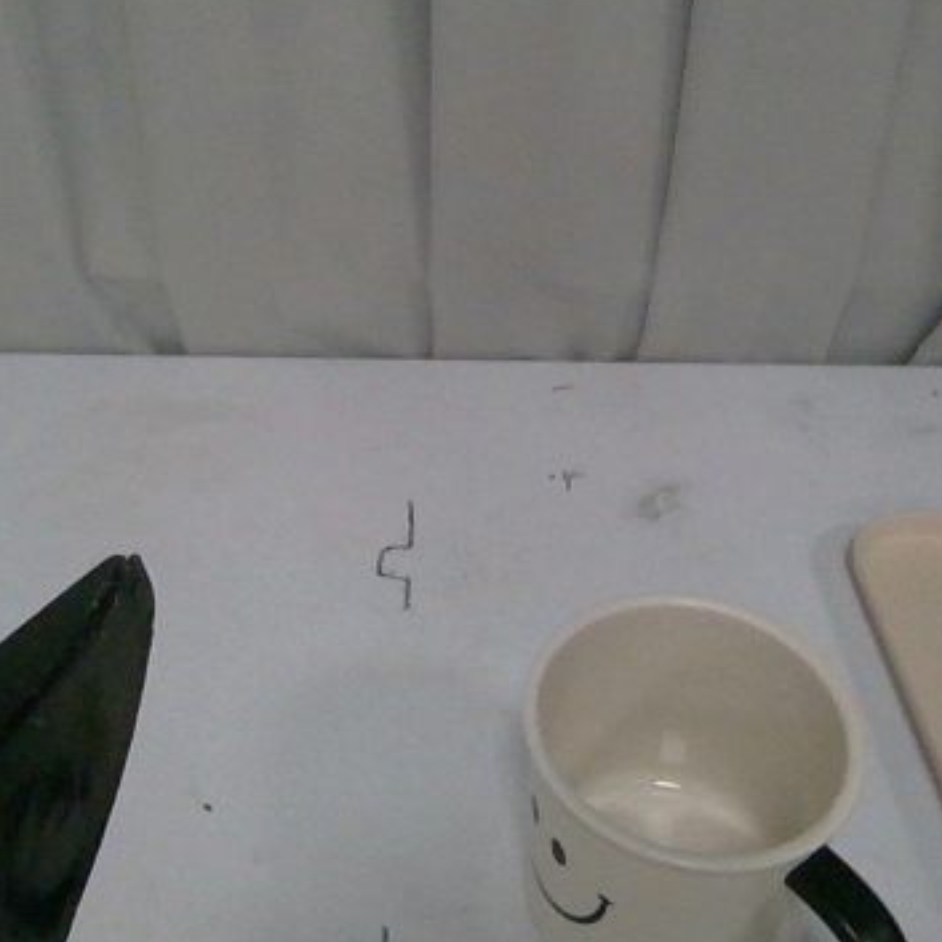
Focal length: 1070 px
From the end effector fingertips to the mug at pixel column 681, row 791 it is 32 centimeters.
